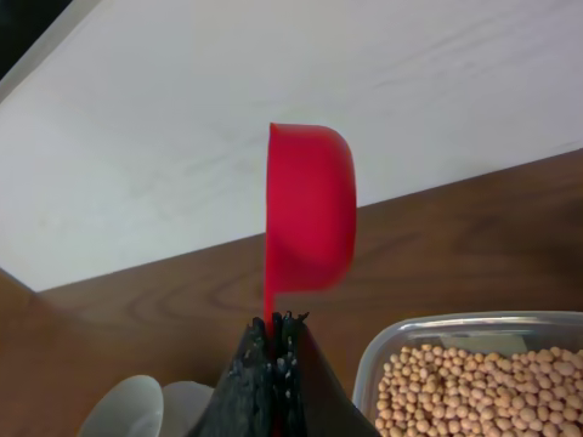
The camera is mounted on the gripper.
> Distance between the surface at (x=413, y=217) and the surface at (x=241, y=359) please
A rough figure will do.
roughly 40 cm
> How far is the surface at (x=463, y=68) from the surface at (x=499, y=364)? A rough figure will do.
roughly 26 cm
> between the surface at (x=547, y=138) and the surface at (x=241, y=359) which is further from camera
the surface at (x=547, y=138)
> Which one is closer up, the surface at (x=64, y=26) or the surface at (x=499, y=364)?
the surface at (x=499, y=364)
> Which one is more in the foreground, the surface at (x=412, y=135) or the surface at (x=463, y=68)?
the surface at (x=463, y=68)
